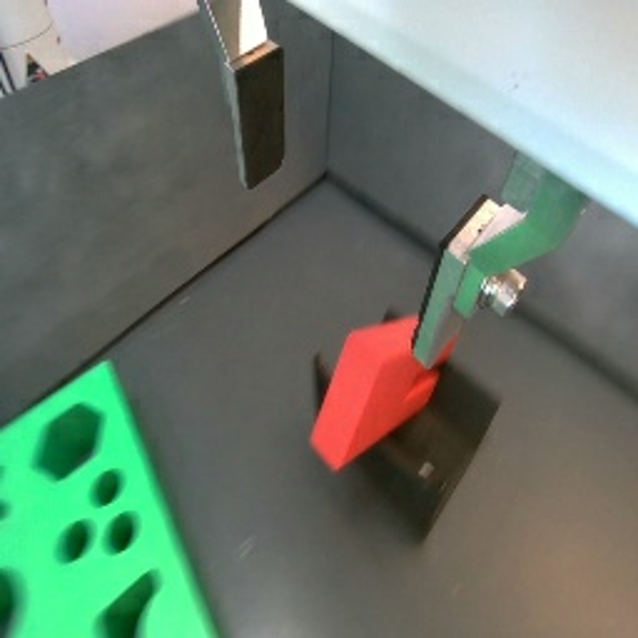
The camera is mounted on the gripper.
<question>What's the depth of the spot at pixel x=509, y=160 in this frame?
a: 0.779 meters b: 0.431 meters</question>
<answer>b</answer>
<question>I need to know which is nearer the camera, the spot at pixel x=442, y=203 or the spot at pixel x=90, y=454.
a: the spot at pixel x=442, y=203 b: the spot at pixel x=90, y=454</question>
<answer>b</answer>
<question>Judging from the image, how far is the spot at pixel x=90, y=454 from the spot at pixel x=385, y=143?
a: 0.259 meters b: 0.433 meters</question>
<answer>b</answer>
